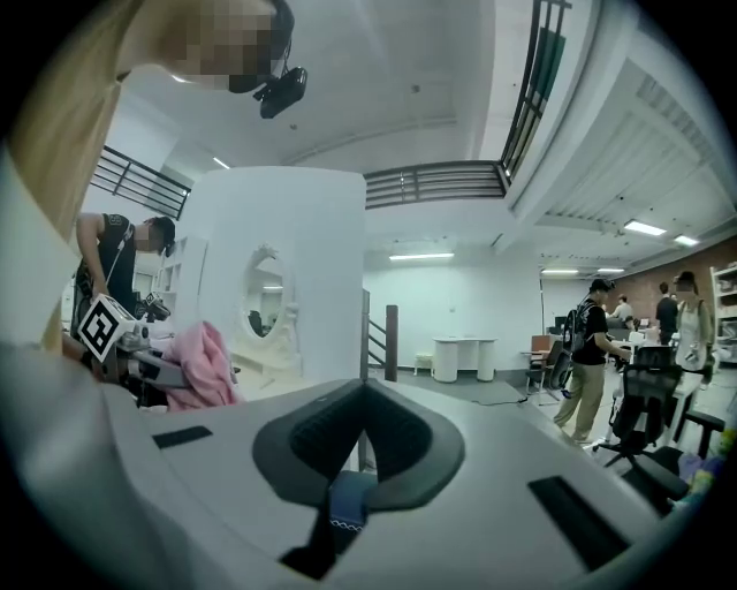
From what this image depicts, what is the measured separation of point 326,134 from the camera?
399.3 centimetres

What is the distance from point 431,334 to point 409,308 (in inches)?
27.64

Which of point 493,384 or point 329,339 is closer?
point 329,339

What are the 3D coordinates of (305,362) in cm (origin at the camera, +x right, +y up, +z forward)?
(-36.6, -40.8, 96.3)

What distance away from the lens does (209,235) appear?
162.4 cm

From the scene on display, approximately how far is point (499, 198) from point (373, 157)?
444.1 centimetres

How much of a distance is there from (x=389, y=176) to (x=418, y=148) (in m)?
3.013

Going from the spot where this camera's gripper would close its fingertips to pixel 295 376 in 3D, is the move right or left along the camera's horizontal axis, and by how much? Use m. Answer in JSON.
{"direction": "left", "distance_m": 0.406}

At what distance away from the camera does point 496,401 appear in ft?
5.942

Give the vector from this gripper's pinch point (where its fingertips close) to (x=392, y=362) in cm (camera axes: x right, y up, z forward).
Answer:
(34.2, -88.3, 215.8)

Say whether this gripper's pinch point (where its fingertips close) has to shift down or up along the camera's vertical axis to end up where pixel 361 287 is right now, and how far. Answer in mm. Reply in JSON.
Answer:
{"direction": "up", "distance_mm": 87}

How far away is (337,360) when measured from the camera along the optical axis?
924 millimetres

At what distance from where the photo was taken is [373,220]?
274.3 centimetres

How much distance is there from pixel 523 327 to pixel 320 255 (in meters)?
3.949

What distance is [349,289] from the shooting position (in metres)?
0.977

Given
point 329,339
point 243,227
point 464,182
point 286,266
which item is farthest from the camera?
point 464,182

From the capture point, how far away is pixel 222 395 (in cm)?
14.9

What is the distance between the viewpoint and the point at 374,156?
477.1 centimetres

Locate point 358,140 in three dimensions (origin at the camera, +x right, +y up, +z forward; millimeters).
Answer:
(-262, 4609, 4214)

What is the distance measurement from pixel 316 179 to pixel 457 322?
3.335m

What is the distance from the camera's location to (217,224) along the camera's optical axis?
62.62 inches

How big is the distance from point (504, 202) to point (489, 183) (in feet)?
1.637

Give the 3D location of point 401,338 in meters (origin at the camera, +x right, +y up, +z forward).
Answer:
(0.703, -0.925, 3.514)

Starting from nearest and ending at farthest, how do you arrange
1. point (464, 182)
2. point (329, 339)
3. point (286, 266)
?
1. point (329, 339)
2. point (286, 266)
3. point (464, 182)

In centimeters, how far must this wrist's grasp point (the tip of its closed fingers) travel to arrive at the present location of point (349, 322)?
85.2

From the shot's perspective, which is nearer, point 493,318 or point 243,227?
point 243,227

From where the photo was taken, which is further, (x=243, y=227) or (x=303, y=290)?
(x=243, y=227)
